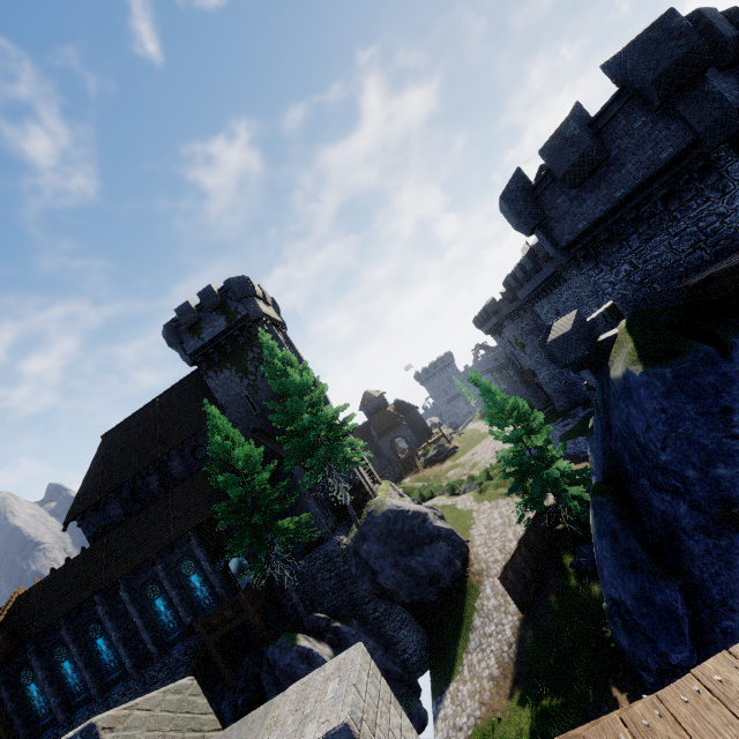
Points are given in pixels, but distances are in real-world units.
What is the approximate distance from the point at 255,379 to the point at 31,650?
23.7 metres

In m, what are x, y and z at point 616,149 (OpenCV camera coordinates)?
(7.69, -6.86, 11.52)

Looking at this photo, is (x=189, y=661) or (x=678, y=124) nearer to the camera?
(x=678, y=124)

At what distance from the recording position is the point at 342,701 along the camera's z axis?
321 cm

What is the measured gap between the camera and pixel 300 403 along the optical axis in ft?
69.1

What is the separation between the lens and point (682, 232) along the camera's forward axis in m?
11.6

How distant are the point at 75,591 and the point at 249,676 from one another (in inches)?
555

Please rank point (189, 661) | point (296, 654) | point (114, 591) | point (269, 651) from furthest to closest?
point (114, 591), point (189, 661), point (269, 651), point (296, 654)

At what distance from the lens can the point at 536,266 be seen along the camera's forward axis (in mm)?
32000

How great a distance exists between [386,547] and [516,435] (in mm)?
9791

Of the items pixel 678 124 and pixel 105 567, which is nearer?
pixel 678 124

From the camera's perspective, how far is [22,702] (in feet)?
83.4

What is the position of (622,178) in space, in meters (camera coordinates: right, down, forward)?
(8.04, -6.06, 11.73)

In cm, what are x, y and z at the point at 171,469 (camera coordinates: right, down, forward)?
(-1532, 773, 2859)

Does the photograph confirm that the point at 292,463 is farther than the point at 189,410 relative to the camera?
No

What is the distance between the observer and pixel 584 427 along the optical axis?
37594 mm

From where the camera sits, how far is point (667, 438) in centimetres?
1089

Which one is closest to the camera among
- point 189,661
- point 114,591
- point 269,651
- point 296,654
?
point 296,654

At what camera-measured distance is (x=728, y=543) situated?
32.4 feet

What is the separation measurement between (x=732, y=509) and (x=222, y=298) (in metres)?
29.8

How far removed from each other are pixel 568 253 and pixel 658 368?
220 inches

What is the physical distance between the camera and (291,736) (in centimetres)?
320

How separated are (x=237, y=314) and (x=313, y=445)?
12697mm
